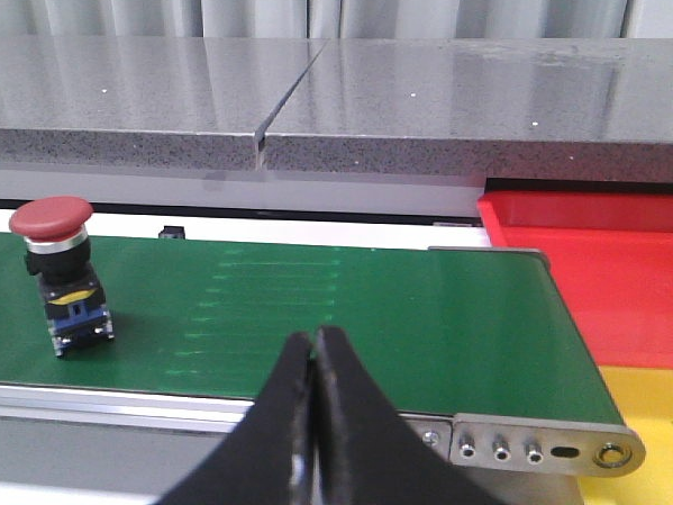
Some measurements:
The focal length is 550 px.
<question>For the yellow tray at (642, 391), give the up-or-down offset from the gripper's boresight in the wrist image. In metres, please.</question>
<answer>Relative to where the jaws point in the wrist view, the yellow tray is 0.137 m down.</answer>
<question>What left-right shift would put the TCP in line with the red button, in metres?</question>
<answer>Taken left-right from the claw, the red button is located 0.129 m left.</answer>
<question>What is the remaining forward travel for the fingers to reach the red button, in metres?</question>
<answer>Moving straight along its axis, the tool tip reaches the level of the red button after 0.152 m.</answer>
